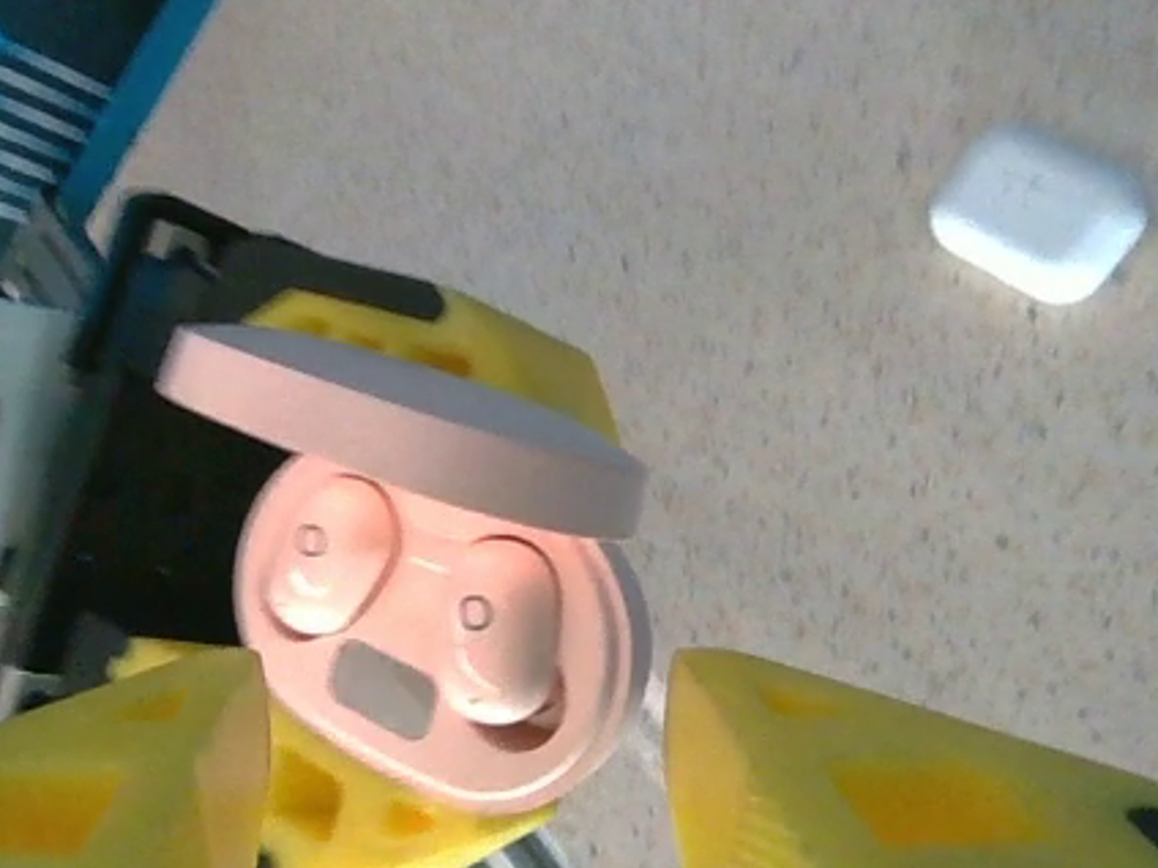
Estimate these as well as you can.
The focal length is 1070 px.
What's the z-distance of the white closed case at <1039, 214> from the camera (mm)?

around 330 mm

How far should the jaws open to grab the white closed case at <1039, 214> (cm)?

around 5.6 cm

